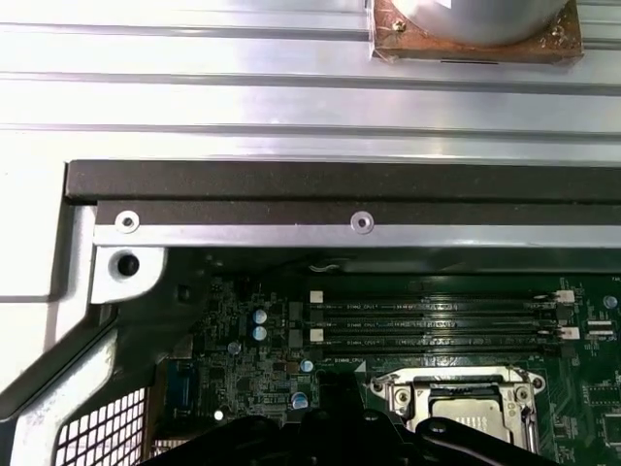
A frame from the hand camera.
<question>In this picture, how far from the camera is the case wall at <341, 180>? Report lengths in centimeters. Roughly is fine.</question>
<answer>about 8 centimeters</answer>
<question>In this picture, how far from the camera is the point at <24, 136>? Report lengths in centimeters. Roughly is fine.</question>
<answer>about 25 centimeters</answer>
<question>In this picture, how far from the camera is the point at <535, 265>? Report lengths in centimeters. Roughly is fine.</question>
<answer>about 22 centimeters</answer>
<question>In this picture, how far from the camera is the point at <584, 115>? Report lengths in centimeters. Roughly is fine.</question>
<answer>about 28 centimeters</answer>
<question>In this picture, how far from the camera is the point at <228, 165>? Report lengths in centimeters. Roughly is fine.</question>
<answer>about 8 centimeters</answer>
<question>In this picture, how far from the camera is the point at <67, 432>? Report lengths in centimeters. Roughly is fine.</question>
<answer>about 12 centimeters</answer>
